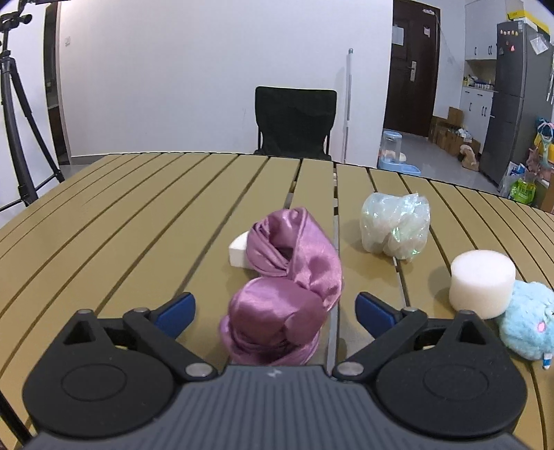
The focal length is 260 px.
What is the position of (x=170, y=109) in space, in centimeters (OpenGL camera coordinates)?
(-75.3, 86.1, -158.1)

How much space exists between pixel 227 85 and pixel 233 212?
148.1 cm

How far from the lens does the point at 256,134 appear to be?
5.205ft

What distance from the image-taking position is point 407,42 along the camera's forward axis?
257.5cm

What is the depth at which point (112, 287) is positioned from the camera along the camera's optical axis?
0.605ft

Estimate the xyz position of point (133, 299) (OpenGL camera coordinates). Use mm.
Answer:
(-113, -54, -176)

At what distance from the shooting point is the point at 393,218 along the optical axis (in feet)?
0.65

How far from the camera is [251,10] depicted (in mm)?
1137

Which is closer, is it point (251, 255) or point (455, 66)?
point (251, 255)

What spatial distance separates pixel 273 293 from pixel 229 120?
1.67 m

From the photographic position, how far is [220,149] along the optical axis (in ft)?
5.54

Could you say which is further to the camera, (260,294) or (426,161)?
(426,161)

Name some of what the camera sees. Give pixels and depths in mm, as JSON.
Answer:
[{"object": "slatted table", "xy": [138, 221], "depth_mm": 270}, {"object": "pet feeder", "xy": [393, 148], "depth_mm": 1517}]

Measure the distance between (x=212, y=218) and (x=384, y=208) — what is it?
178 millimetres

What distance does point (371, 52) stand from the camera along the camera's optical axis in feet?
3.82

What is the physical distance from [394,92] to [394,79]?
20.3 cm

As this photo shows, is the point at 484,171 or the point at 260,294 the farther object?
the point at 484,171

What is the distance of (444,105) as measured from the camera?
9.584ft
